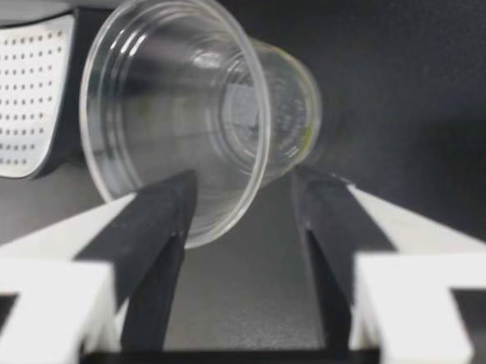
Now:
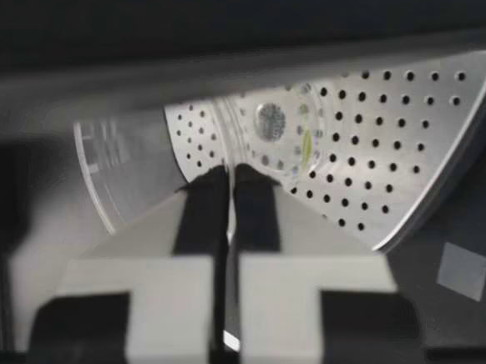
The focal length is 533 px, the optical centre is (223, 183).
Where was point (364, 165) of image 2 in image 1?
[28, 103]
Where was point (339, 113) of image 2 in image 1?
[15, 71]
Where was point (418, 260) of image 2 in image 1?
[84, 174]
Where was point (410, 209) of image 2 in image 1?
[51, 127]
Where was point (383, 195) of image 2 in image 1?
[38, 121]
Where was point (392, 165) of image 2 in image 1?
[42, 100]
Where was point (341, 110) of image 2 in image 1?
[13, 68]
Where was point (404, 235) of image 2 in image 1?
[52, 146]
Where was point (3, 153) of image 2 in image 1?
out of view
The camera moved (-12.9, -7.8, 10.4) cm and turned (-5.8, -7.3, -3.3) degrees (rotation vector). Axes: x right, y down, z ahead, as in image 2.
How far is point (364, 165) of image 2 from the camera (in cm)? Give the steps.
Match in image 1: (28, 103)
Lens distortion: small
Corrected for the turn = (28, 103) rotated by (5.8, 7.3, 3.3) degrees = (105, 42)
Parallax in x = 105 - 364 = -259 px
Pixels from centre = 105 - 223 = -118 px
Depth = (focal length · move right - pixels from centre · move ahead) / parallax = (533 · (-12.9) - (-118) · 10.4) / (-259) = (-6875.7 - (-1227.2)) / (-259) = -5648.5 / (-259) = 21.8 cm
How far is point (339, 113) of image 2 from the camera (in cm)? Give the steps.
Match in image 1: (15, 71)
Lens distortion: small
Corrected for the turn = (15, 71) rotated by (5.8, 7.3, 3.3) degrees = (94, 9)
Parallax in x = 94 - 339 = -245 px
Pixels from centre = 94 - 223 = -129 px
Depth = (focal length · move right - pixels from centre · move ahead) / parallax = (533 · (-12.9) - (-129) · 10.4) / (-245) = (-6875.7 - (-1341.6)) / (-245) = -5534.1 / (-245) = 22.6 cm
